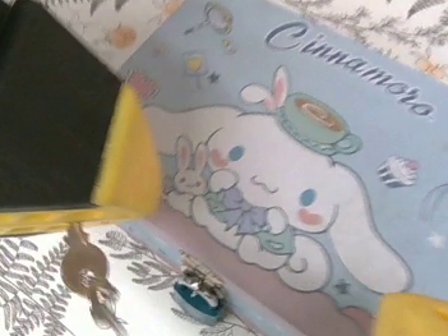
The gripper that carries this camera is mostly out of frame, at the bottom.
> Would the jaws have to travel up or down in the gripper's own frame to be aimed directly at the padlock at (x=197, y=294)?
down
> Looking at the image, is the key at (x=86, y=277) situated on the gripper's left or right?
left
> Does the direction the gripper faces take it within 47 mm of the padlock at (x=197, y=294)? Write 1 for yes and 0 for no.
0
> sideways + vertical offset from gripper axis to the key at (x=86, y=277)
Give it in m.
left: 0.043 / down: 0.114
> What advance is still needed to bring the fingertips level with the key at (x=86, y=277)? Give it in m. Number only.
0.140
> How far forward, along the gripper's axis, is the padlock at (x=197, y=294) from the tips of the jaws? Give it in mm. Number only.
106
